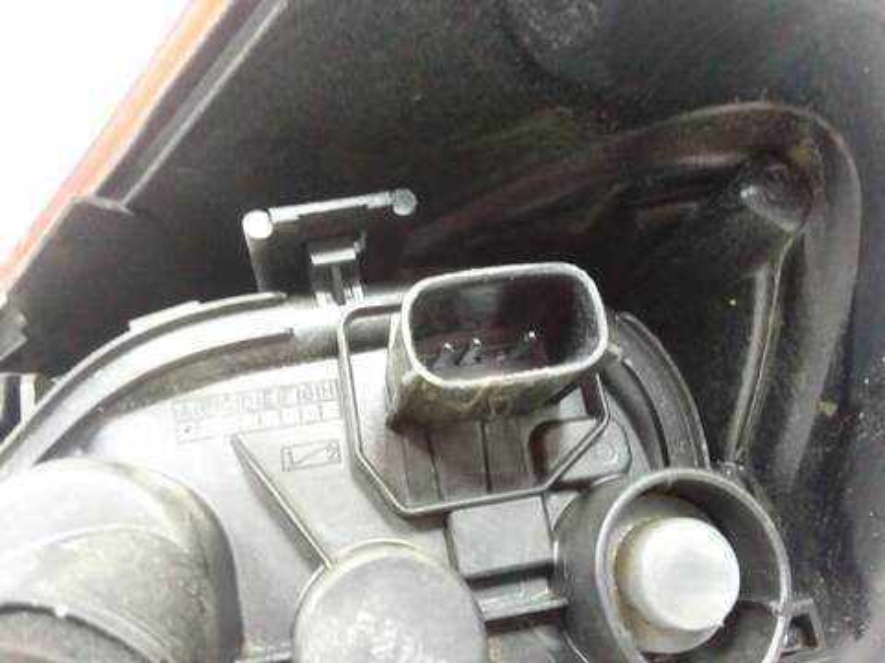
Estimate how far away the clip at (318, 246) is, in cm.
10.5
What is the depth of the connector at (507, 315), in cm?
10.3
